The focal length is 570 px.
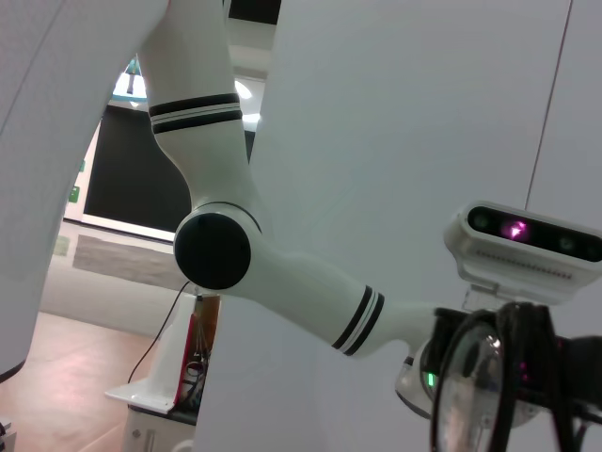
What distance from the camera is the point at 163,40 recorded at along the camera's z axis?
0.371m

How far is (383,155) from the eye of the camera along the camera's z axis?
2.316ft

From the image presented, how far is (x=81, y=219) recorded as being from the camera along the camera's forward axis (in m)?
3.488

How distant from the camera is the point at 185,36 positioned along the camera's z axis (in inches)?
14.54

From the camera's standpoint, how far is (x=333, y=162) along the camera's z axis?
0.713 metres

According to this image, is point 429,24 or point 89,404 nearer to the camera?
point 429,24

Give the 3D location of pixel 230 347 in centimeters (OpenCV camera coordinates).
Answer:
(-9.7, 15.2, 72.3)

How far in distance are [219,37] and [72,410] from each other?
75.49 inches

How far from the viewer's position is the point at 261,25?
4.080m

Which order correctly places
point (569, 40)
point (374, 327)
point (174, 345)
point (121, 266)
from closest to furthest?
point (374, 327) → point (569, 40) → point (174, 345) → point (121, 266)

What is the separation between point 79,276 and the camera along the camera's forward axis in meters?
3.283

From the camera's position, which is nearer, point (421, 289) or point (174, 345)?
point (421, 289)

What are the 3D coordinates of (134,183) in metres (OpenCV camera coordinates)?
(-1.046, -0.272, 3.448)

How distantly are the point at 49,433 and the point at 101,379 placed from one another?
506 mm

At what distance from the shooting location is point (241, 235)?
39.2cm

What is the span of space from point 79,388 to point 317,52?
1.875 meters

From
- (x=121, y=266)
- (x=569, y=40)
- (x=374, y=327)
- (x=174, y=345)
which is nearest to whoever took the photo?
(x=374, y=327)

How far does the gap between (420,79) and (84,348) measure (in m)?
2.329

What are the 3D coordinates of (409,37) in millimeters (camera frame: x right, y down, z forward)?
(126, -236, 709)

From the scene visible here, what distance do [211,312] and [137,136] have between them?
85.95 inches

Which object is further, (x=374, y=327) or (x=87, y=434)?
(x=87, y=434)

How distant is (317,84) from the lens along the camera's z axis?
2.362 feet

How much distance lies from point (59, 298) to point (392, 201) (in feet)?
9.639
